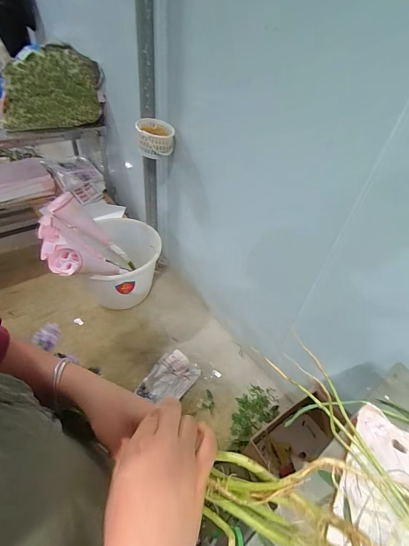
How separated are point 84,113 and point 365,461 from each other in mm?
2020

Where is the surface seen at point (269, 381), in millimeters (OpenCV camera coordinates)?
(348, 584, 1540)

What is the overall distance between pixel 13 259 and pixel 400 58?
7.242ft

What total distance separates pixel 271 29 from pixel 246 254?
106.4 centimetres

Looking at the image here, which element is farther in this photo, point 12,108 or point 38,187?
point 38,187

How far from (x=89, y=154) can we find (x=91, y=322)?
1359 millimetres

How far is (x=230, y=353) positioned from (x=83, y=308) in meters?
0.911

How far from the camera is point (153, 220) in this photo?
69.22 inches

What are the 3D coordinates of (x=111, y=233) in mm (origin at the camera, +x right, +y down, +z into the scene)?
(-552, -236, 1700)

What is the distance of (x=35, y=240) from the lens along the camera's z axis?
6.575 ft

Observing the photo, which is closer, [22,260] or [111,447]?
[111,447]

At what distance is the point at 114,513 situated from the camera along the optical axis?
0.709ft

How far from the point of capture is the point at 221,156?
1.423 meters

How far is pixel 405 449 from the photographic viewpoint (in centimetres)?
62.2

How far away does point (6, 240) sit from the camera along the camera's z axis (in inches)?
76.47

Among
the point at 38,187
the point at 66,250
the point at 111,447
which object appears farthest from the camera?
the point at 38,187

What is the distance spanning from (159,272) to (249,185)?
901 mm

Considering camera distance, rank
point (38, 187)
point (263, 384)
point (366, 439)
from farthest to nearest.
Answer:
1. point (38, 187)
2. point (263, 384)
3. point (366, 439)

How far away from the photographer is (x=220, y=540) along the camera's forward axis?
89.6cm

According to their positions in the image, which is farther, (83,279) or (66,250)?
(83,279)

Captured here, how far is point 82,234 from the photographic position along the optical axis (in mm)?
1594

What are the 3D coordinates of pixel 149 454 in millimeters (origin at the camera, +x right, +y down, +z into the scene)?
(-46, 151, 239)

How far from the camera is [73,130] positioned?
173.5 centimetres
